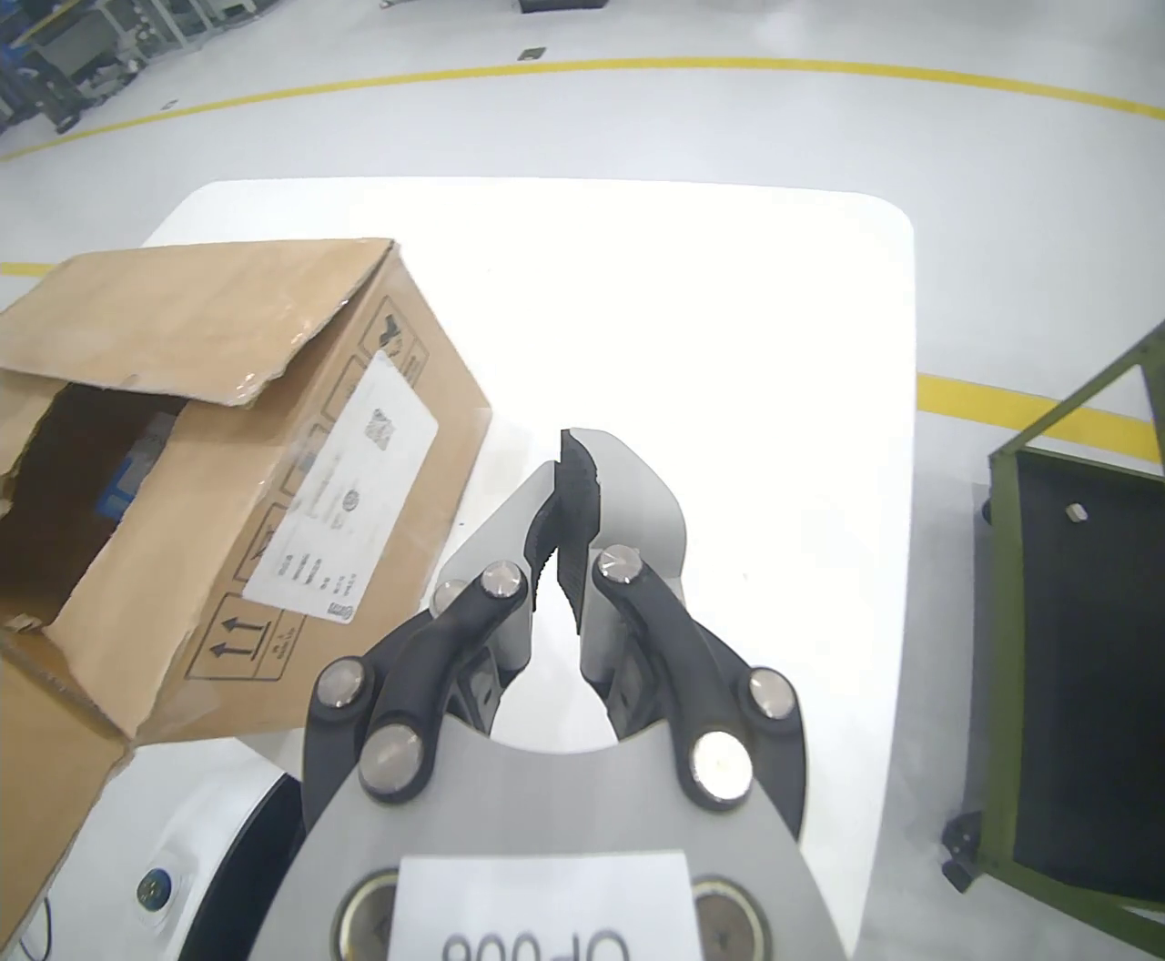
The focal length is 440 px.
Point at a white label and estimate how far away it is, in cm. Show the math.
Location: (317, 565)
Opposite edges: (294, 611), (413, 390)
Size in the image = √((413 − 294)² + (611 − 390)²) = 251 px
Physical size ≈ 12.8 cm
Depth = focal length × physical size / size in the image = 440 × 12.8 / 251 = 22.4 cm
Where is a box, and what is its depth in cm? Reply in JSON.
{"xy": [240, 441], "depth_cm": 18.8}
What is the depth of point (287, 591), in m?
0.20
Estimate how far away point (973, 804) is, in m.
0.61
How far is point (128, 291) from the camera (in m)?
0.24
